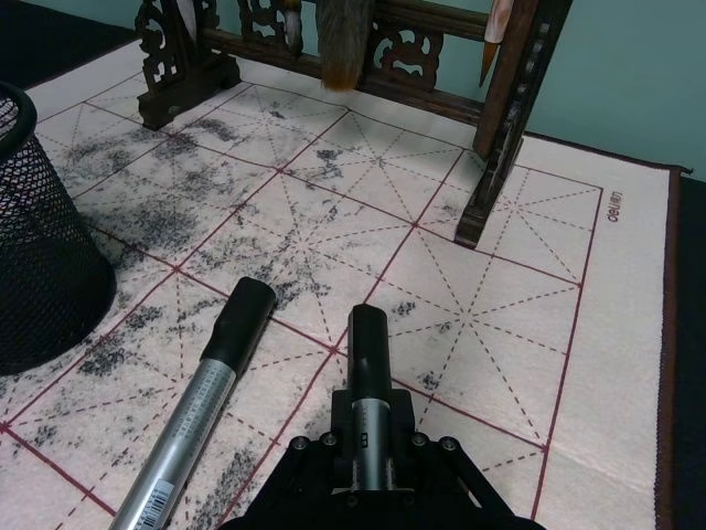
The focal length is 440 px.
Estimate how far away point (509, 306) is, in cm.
22.2
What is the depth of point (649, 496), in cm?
16.3
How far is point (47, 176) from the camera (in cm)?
17.3
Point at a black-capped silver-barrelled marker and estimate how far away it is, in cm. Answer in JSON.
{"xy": [148, 505], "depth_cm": 14.5}
